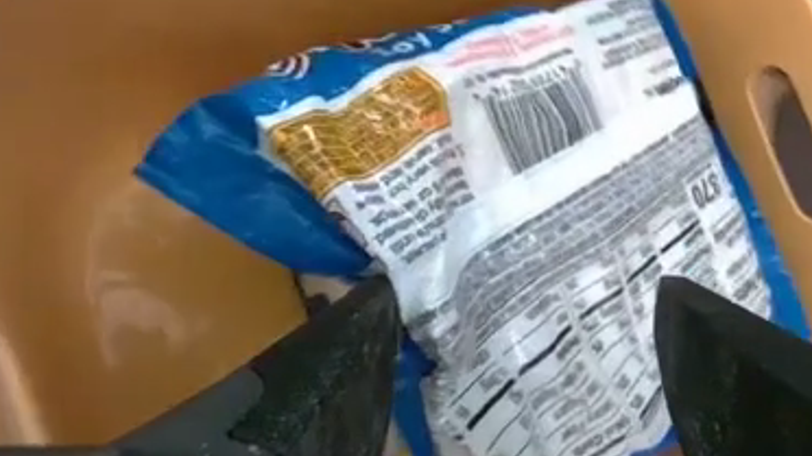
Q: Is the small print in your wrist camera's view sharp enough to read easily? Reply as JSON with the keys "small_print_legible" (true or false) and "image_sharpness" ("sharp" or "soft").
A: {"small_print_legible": false, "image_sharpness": "soft"}
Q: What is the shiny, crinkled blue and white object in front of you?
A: A plastic product packet
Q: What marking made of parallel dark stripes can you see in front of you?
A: There is a barcode printed on the white part of the packet.
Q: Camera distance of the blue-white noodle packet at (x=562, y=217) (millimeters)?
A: 141 millimetres
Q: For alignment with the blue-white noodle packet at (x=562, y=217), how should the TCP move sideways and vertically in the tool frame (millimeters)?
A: right 10 millimetres; up 0 millimetres
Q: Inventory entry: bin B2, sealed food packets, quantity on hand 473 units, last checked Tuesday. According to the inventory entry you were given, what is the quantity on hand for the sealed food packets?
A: The quantity on hand is 473 units.
